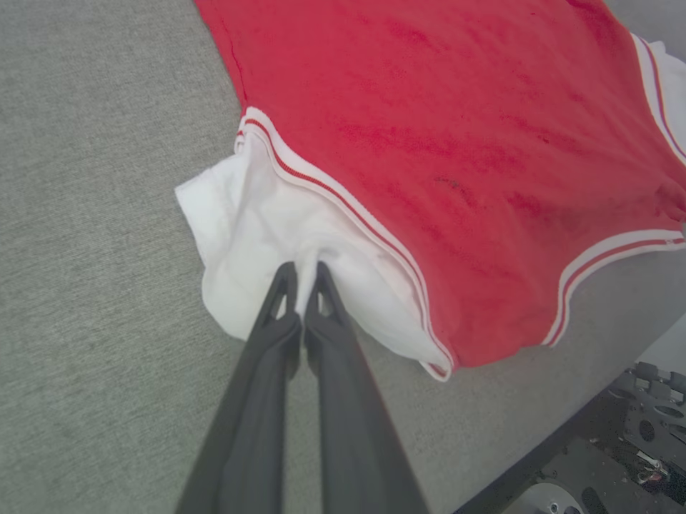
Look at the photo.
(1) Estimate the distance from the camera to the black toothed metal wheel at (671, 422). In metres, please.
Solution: ~0.432 m
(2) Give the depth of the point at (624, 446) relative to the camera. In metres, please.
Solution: ~0.431 m
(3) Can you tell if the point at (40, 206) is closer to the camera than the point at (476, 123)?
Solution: yes
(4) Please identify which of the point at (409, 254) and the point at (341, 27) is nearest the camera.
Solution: the point at (409, 254)
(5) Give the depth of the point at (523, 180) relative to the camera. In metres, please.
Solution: ~0.216 m
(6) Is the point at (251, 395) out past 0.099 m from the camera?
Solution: no
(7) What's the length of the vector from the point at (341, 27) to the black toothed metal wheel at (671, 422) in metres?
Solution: ~0.572 m
